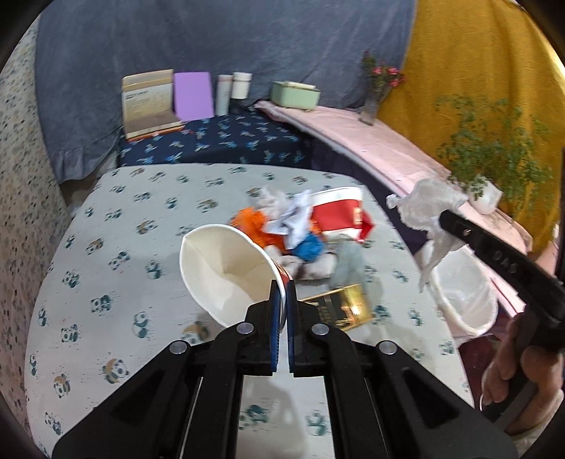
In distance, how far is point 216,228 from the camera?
0.130 m

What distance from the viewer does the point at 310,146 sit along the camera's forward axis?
857 mm

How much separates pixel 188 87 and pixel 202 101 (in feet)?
0.302

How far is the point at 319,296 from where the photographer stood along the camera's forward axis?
10.46 inches

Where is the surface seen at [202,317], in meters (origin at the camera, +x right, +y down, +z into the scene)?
(-0.096, 0.105, 0.230)

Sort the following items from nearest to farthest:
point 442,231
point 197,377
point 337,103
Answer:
point 197,377 < point 442,231 < point 337,103

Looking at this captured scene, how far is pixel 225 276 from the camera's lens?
0.152 m

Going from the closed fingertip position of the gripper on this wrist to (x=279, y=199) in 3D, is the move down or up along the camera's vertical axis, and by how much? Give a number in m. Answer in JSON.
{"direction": "up", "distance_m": 0.082}

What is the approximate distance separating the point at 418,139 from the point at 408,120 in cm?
12.9

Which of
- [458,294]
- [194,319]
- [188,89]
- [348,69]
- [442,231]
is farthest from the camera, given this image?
[348,69]

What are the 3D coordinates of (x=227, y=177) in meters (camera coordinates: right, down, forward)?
(-0.119, -0.112, 0.447)

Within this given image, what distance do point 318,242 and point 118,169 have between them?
50.2 cm

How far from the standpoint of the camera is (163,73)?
57.5 cm

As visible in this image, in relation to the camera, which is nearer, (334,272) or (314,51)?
(334,272)

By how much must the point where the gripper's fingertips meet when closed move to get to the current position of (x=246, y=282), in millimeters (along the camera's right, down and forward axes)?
(-26, 3, 20)

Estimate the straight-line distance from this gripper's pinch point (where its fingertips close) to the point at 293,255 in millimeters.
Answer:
156

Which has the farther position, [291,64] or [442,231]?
[291,64]

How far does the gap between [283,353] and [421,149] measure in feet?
4.157

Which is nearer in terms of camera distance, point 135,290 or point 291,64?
point 135,290

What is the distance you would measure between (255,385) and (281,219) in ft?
0.671

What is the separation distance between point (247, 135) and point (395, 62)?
97.7 centimetres

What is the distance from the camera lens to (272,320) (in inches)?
3.46

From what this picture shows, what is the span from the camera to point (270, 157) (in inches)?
30.22

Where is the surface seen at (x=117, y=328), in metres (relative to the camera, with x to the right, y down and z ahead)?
(-0.201, 0.121, 0.186)

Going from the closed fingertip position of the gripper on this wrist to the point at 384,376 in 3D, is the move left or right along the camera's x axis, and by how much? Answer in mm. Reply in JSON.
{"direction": "right", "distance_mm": 34}

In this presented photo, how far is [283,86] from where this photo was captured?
784 mm

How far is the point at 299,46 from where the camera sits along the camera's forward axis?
2.499 ft
